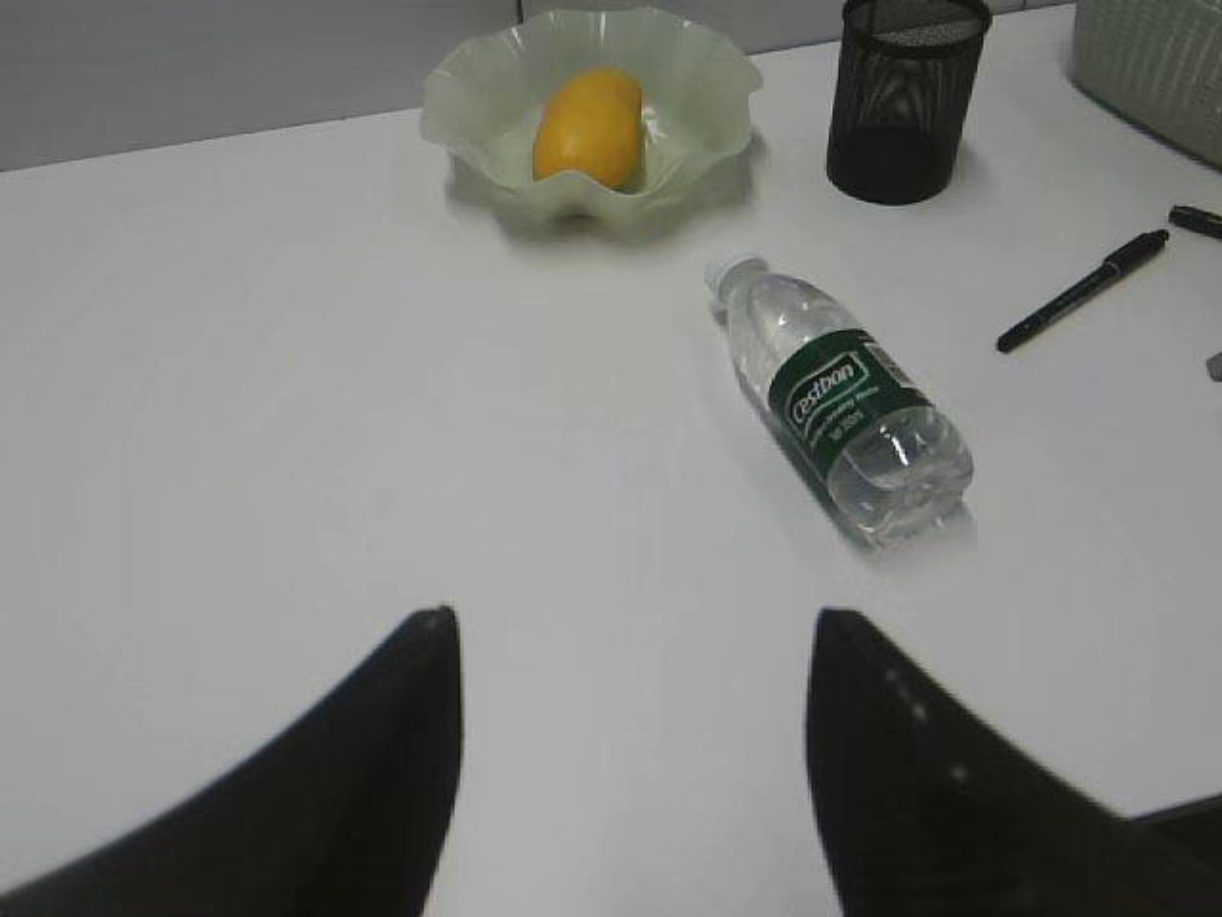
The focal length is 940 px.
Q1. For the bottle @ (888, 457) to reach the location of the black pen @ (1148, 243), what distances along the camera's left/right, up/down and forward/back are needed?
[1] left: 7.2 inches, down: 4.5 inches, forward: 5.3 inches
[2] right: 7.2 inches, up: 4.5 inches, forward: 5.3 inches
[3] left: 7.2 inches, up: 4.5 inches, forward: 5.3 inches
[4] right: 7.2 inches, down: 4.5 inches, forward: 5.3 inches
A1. 2

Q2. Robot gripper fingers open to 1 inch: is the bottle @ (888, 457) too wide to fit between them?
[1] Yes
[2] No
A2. 1

